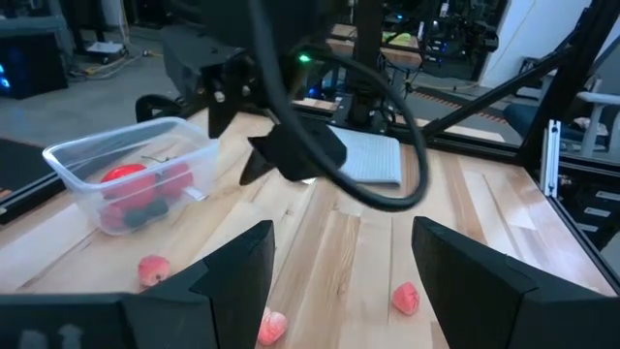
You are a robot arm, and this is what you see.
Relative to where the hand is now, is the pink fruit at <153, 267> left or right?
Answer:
left
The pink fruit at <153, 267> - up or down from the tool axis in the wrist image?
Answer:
down
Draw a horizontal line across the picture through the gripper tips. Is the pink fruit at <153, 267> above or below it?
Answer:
below
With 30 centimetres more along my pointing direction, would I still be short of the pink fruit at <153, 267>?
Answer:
no
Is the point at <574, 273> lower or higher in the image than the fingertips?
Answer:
lower
